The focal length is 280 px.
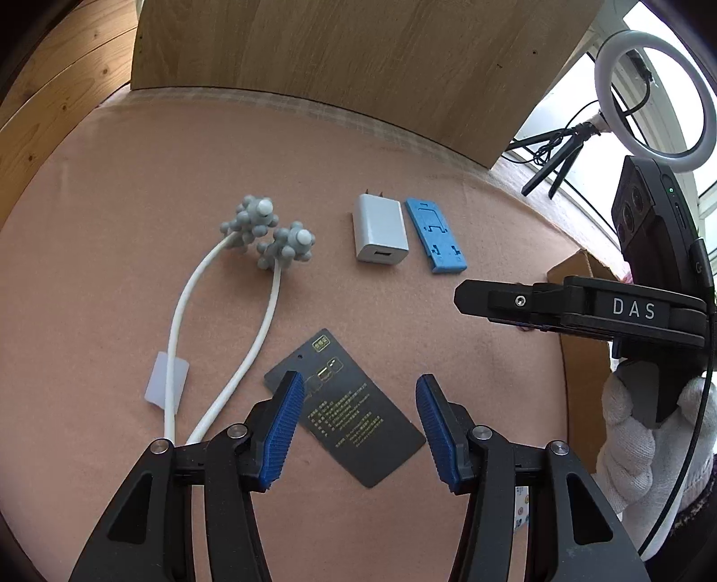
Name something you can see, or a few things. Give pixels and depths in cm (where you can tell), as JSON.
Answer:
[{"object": "blue phone stand", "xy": [435, 237], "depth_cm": 22.3}, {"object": "white charger plug", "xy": [380, 228], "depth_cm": 18.3}, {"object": "black card", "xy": [350, 412], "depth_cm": 15.0}, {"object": "tripod", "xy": [650, 94]}]

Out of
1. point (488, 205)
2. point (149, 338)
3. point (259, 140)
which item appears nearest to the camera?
point (149, 338)

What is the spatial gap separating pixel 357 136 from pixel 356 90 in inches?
3.03

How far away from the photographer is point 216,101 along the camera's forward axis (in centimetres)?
21.4

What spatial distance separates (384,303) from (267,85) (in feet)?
0.97

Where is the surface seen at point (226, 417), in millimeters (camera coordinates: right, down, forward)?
(-71, 59, 125)

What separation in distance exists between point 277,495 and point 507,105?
0.46m

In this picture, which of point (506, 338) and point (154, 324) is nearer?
point (154, 324)

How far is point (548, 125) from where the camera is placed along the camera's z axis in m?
0.36

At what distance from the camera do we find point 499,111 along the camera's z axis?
26.8 centimetres

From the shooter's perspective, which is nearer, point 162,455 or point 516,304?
point 162,455

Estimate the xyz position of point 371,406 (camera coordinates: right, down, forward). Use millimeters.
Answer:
(7, 60, 156)

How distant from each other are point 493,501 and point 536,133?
0.61 m

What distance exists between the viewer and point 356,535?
0.12 metres

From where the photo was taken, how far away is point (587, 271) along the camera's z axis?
0.23m

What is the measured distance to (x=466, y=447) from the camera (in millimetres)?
68

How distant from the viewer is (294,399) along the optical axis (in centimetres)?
10.3

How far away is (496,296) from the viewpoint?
0.439ft
